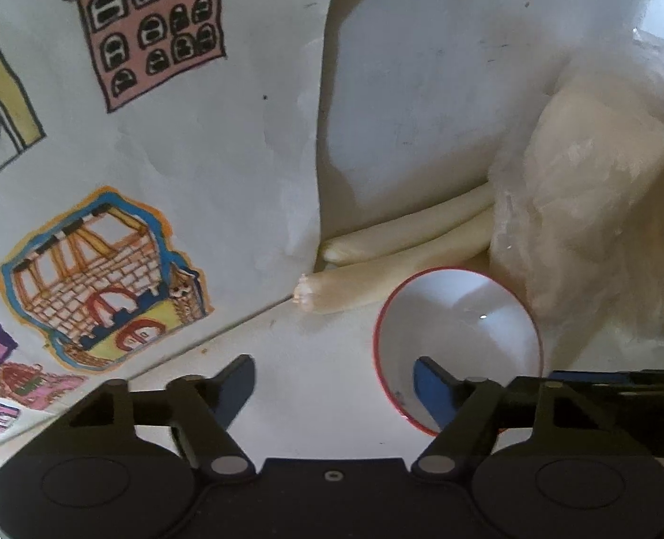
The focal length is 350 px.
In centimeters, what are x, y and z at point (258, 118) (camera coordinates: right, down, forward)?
(-2.4, -5.0, 10.7)

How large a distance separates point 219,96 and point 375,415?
165 millimetres

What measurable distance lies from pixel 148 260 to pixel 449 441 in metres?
0.121

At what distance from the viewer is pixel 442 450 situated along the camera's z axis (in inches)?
2.48

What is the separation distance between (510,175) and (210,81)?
0.470 ft

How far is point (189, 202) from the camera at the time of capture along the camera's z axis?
0.118 metres

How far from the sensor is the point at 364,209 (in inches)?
7.41

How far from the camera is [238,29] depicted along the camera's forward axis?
3.06 inches

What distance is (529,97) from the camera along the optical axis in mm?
172

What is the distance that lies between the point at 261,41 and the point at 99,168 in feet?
0.197

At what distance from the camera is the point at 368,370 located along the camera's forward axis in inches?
7.47

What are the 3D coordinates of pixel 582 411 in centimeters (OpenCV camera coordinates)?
(6.6, 3.7, 7.0)

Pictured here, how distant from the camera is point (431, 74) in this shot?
130 mm

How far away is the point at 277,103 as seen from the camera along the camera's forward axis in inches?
4.19

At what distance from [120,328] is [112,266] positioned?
0.041m

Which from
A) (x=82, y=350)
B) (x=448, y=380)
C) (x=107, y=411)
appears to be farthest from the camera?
(x=82, y=350)

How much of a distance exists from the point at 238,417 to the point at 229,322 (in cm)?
5.3

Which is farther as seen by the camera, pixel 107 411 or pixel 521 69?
pixel 521 69

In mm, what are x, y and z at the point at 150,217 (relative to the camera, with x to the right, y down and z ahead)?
(-64, -19, 112)

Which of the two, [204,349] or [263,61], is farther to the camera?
[204,349]

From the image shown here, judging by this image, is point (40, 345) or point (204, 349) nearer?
point (40, 345)

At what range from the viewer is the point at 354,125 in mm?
134

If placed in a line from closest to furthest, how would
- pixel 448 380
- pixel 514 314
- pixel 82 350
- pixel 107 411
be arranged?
pixel 107 411, pixel 448 380, pixel 82 350, pixel 514 314
